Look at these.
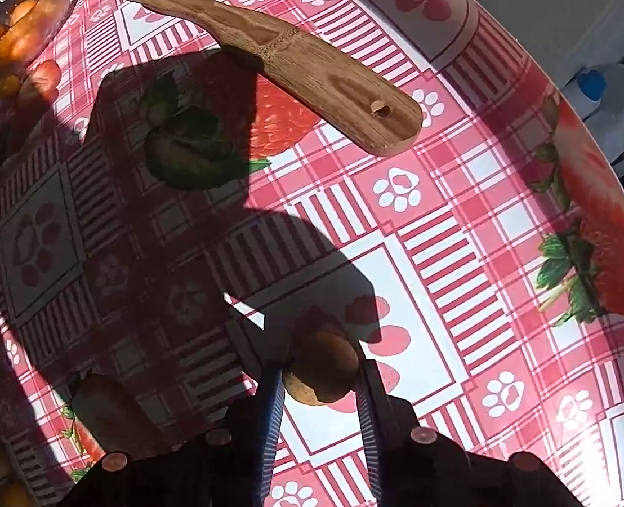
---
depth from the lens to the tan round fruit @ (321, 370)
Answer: 11 centimeters
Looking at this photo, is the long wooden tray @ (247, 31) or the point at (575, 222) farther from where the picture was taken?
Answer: the long wooden tray @ (247, 31)
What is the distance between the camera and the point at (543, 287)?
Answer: 12 centimeters
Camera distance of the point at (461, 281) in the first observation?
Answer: 12 centimeters
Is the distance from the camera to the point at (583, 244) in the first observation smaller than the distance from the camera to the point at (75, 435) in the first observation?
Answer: yep
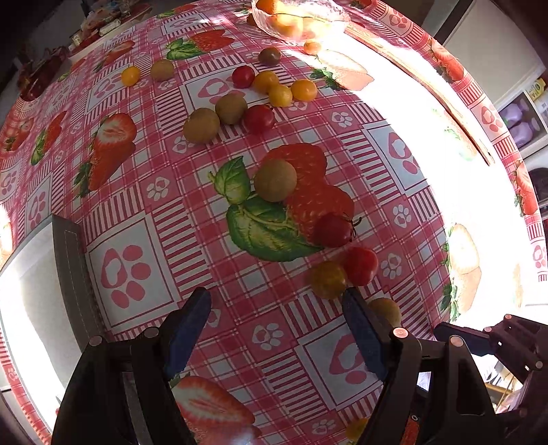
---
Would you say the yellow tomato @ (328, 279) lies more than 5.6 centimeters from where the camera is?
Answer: yep
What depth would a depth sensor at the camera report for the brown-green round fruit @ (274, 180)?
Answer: 12 centimeters
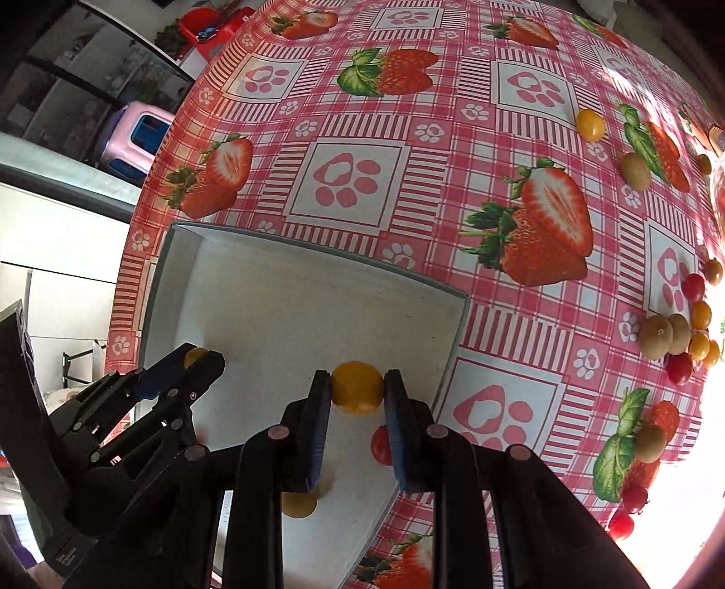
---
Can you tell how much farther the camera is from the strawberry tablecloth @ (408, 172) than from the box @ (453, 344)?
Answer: 5 centimeters
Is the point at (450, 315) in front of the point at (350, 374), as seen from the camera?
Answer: nope
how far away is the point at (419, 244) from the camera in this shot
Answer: 15 centimeters
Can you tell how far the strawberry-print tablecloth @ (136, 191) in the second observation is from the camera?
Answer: 13 centimeters
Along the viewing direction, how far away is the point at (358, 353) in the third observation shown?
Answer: 15 centimeters
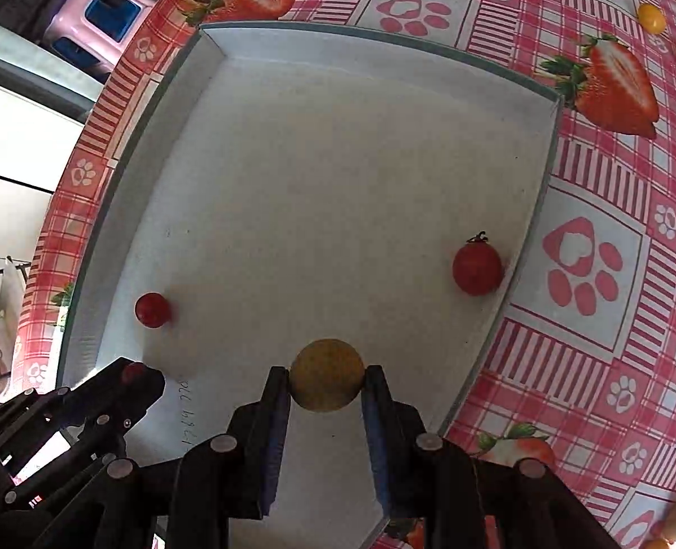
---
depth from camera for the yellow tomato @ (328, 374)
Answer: 11 centimeters
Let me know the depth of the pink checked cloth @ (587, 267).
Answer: 13 centimeters
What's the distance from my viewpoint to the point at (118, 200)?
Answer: 17 centimeters
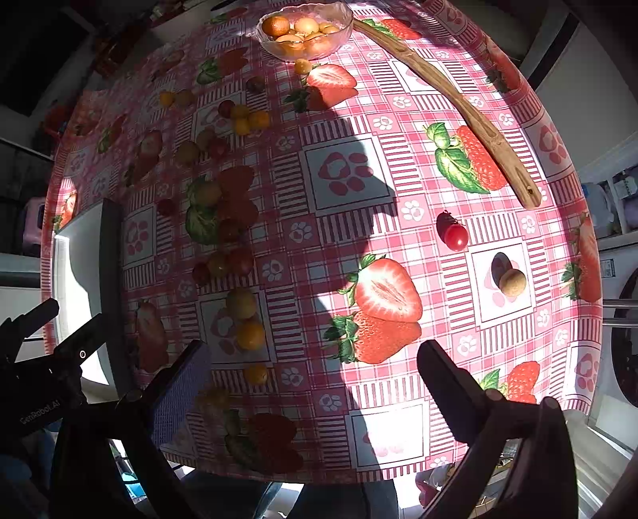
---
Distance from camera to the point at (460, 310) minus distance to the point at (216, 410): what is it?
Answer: -3 centimeters
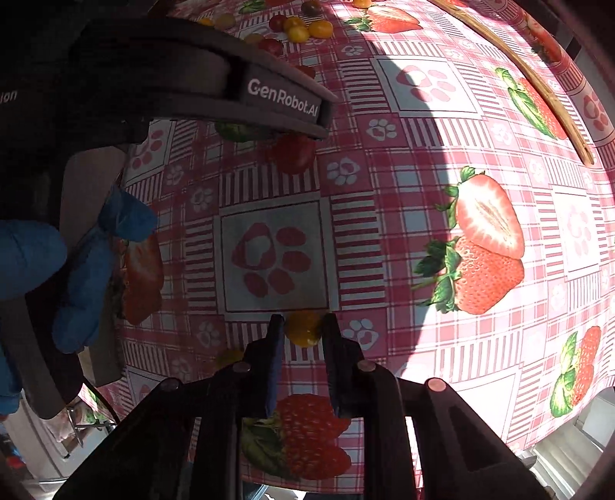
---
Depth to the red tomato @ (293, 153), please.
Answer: 12 centimeters
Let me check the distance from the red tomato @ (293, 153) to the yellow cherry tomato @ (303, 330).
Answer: 10 centimeters
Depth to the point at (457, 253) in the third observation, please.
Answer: 14 centimeters
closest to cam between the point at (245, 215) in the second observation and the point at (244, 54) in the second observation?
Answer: the point at (245, 215) in the second observation
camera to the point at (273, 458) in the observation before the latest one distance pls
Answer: 19 centimeters
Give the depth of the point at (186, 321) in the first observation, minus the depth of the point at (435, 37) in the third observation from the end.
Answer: -3 centimeters
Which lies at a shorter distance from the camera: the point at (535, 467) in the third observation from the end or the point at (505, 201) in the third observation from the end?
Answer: the point at (535, 467) in the third observation from the end
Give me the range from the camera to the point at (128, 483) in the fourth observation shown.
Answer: 6 centimeters
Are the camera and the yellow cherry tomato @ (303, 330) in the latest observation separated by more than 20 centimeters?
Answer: nope
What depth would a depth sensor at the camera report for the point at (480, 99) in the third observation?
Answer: 14 centimeters
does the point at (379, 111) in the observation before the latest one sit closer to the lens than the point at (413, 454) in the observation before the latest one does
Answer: nope
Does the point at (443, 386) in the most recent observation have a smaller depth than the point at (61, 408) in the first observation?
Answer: yep
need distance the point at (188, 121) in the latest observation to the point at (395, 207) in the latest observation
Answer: 18 centimeters
